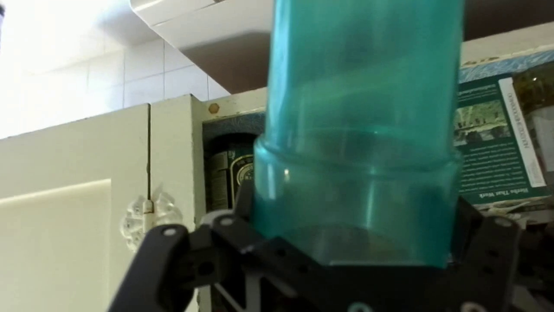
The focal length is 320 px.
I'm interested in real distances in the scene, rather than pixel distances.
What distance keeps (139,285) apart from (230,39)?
0.317m

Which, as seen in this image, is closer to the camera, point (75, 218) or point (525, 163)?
point (525, 163)

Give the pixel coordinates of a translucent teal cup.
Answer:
(363, 86)

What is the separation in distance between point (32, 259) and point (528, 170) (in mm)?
454

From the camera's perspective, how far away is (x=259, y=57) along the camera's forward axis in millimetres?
391

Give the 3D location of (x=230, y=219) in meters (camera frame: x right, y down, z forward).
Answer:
(-0.018, 0.023, 0.116)

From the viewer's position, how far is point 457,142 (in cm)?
28.3

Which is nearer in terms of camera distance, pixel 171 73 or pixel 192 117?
pixel 192 117

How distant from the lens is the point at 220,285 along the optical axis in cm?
11.5

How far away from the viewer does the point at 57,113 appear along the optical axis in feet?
2.612

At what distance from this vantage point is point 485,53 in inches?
10.17

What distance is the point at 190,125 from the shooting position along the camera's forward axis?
0.297 metres

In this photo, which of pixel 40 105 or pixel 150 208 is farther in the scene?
pixel 40 105

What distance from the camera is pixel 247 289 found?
98 millimetres

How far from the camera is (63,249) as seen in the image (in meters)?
0.302

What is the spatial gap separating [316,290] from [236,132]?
29.4 cm

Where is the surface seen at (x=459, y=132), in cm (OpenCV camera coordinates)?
(16.0, -2.2, 28.3)

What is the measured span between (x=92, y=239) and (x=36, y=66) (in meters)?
0.739
